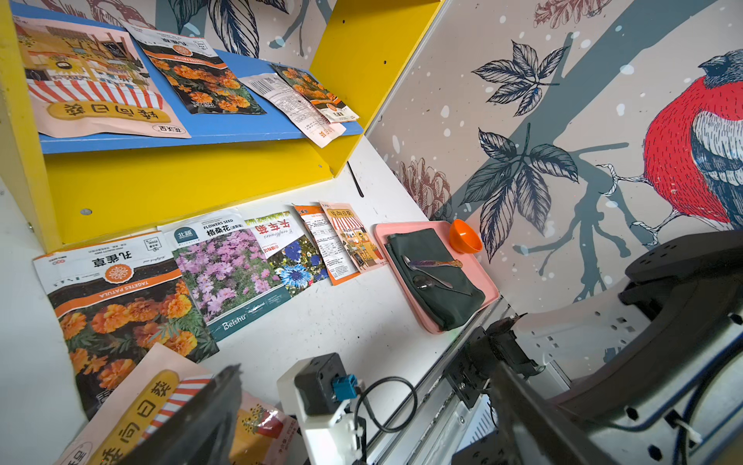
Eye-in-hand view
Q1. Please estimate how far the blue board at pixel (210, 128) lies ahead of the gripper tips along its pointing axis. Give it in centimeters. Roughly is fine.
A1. Approx. 27cm.

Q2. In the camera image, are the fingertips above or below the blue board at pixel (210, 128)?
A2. Below.

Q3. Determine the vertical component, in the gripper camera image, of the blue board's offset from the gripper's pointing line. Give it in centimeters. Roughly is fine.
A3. Up 4cm.

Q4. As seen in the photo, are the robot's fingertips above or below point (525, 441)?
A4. Above.

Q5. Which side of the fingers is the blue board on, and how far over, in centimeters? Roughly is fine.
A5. Left 19cm.

